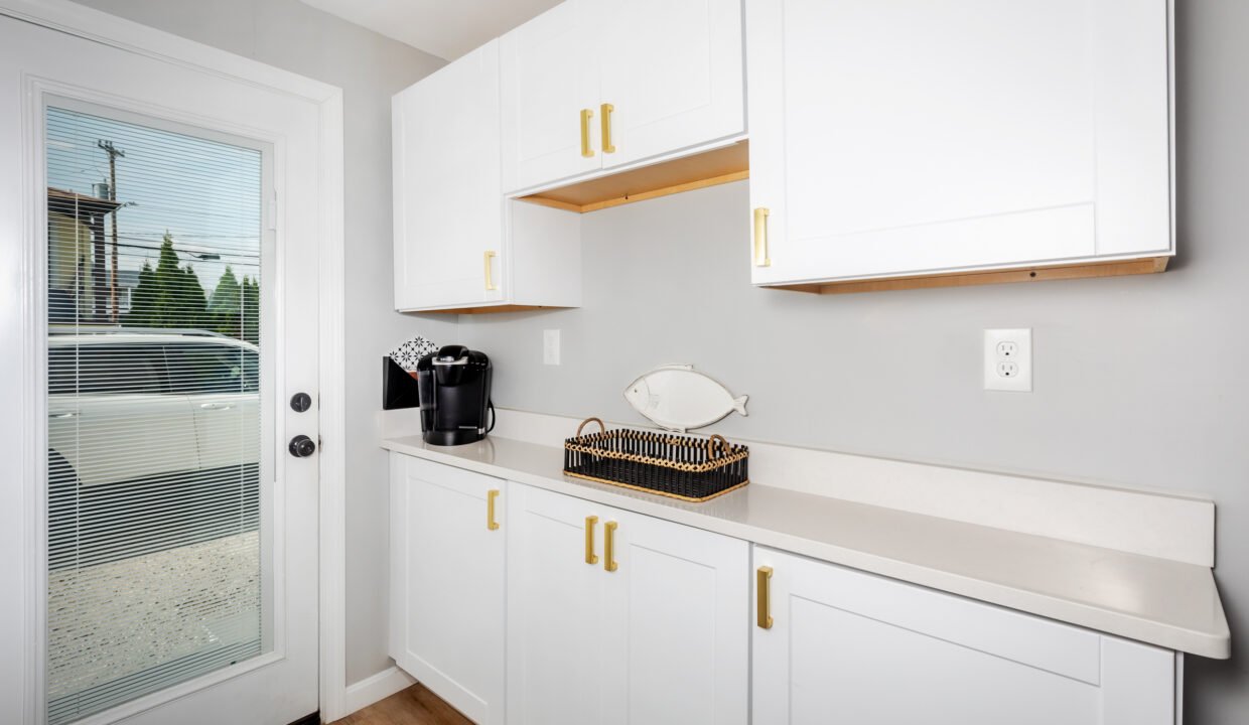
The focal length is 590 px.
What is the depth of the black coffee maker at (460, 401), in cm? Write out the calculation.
Edge pixels: (455, 344), (455, 446)
True span ~ 36.0 cm
Span in pixels = 446 - 344 = 102 px
Depth = focal length * true span / span in pixels = 590 * 36.0 / 102 = 208.2 cm
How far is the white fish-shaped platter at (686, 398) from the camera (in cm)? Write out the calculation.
Edge pixels: (623, 392), (747, 414)
True span ~ 37.0 cm
Span in pixels = sqrt((747 - 623)**2 + (414 - 392)**2) = 126 px
Depth = focal length * true span / span in pixels = 590 * 37.0 / 126 = 173.3 cm
